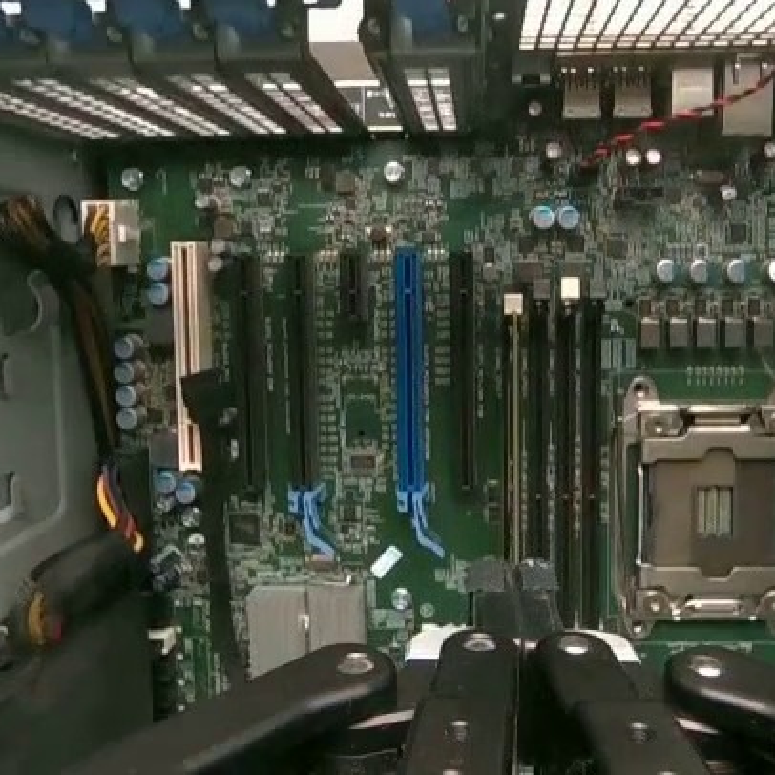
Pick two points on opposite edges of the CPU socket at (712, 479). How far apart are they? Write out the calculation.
Real span: about 8.5 cm
Edges: (712, 403), (712, 619)
Span in the image = 619 - 403 = 216 px
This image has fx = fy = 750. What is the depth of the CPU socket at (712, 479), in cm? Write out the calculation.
Depth = focal length * real span / span in the image = 750 * 8.5 / 216 = 29.5 cm
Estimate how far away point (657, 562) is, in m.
0.289
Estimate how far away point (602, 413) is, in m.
0.288
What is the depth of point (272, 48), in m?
0.176
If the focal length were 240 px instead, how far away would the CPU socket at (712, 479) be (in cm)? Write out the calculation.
Depth = focal length * real span / span in the image = 240 * 8.5 / 216 = 9.4 cm
